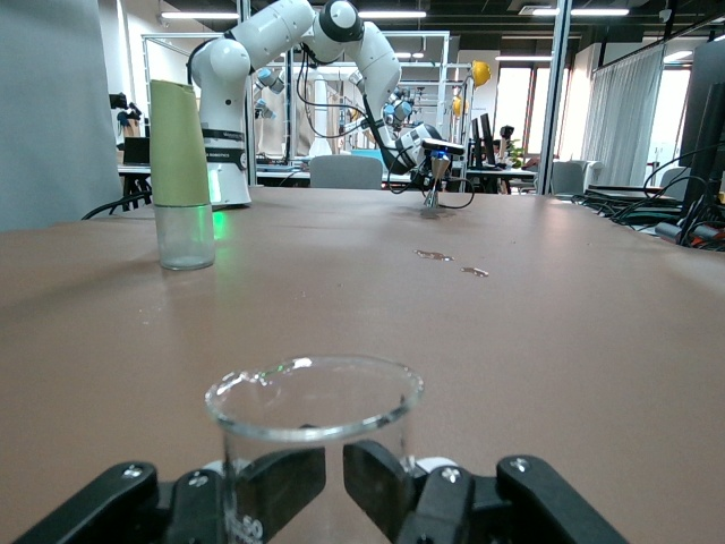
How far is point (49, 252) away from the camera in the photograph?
650 millimetres

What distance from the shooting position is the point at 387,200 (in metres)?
1.420

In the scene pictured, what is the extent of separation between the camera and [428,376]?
1.064 feet

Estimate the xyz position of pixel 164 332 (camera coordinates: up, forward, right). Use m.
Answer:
(-0.052, 0.388, -0.178)

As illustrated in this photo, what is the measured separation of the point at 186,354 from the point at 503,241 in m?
0.624

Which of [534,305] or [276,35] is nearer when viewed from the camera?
[534,305]

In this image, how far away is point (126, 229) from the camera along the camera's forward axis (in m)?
0.827

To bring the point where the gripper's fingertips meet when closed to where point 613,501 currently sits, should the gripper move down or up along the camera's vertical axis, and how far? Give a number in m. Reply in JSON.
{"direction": "down", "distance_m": 0.052}

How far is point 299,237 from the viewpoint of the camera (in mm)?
801

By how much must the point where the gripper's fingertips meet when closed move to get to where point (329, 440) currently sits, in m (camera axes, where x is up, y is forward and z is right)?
(0.019, -0.057, 0.002)

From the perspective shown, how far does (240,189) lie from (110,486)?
1.110m

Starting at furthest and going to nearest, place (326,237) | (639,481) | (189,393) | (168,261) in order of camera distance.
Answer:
(326,237) > (168,261) > (189,393) > (639,481)

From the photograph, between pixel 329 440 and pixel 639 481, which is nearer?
pixel 329 440

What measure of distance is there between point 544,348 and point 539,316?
7.9 cm

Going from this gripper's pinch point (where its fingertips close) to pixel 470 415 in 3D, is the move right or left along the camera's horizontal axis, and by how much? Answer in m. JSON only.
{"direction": "right", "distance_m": 0.078}

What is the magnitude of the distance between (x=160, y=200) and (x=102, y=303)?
0.523 ft

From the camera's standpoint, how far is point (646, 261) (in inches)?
27.17

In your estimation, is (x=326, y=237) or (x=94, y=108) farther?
(x=94, y=108)

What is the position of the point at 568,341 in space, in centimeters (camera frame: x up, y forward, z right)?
(-6.1, 39.1, 18.2)

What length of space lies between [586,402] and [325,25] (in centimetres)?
111.3

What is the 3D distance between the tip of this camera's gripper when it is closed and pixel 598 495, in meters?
0.146

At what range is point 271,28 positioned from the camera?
41.23 inches

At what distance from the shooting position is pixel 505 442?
0.254 m

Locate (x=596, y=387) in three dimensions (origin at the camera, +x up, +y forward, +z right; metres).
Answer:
(-0.082, 0.316, 0.168)

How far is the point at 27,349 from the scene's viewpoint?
0.348m

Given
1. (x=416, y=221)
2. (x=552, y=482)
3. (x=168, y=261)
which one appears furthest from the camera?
(x=416, y=221)

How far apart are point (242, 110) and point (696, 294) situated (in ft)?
3.306
